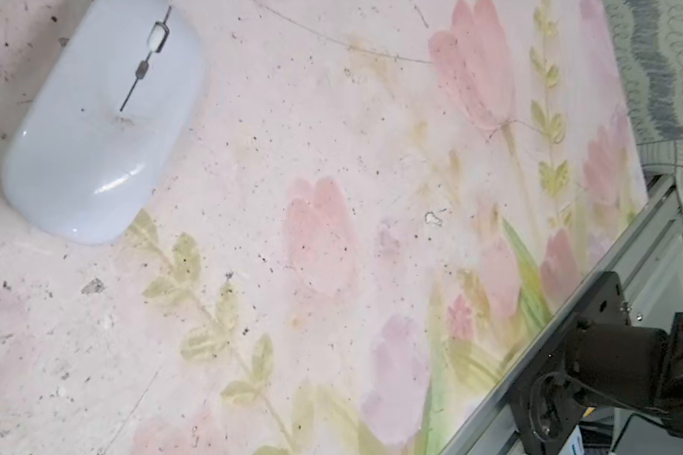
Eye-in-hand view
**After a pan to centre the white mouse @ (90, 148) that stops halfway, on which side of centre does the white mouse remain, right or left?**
Left

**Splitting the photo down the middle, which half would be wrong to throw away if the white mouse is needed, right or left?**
Left

